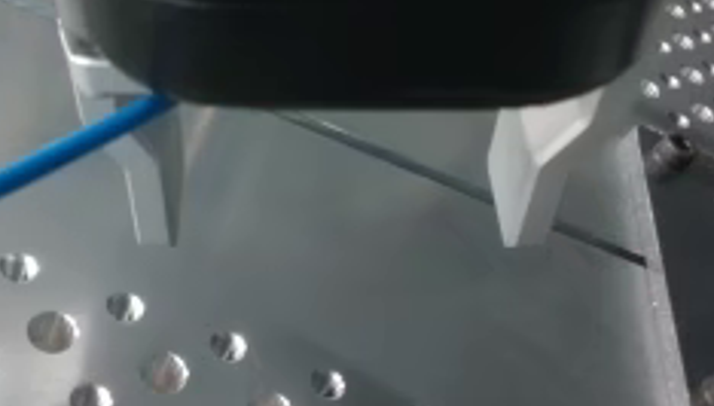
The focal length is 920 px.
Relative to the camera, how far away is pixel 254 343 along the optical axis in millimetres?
172

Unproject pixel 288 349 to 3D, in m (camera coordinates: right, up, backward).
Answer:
(-0.013, -0.027, -0.174)

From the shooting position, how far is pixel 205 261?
17.9cm

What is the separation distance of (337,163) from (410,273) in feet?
0.105

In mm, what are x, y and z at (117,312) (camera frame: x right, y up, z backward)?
(-43, -20, -163)

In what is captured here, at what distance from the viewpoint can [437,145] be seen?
9.29 inches

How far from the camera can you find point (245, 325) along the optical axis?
0.570ft

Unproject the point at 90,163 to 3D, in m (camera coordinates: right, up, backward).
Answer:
(-0.054, 0.008, -0.183)

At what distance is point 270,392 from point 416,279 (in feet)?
0.159

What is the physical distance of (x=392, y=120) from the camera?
9.22 inches

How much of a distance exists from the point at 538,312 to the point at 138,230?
3.73 inches

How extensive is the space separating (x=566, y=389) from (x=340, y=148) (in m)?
0.073

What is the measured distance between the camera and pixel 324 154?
0.215 meters

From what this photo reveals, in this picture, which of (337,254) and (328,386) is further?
(337,254)

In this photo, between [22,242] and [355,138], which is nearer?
[22,242]

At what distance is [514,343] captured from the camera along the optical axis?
0.201 meters

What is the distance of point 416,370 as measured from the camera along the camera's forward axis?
0.184 metres

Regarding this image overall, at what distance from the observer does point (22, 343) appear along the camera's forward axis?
5.93 inches

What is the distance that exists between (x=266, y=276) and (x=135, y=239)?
2.7 cm

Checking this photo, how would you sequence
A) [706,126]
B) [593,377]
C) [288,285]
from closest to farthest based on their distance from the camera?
[288,285] → [593,377] → [706,126]

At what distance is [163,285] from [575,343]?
9.3 cm

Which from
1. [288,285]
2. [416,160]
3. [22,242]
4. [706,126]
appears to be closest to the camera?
[22,242]
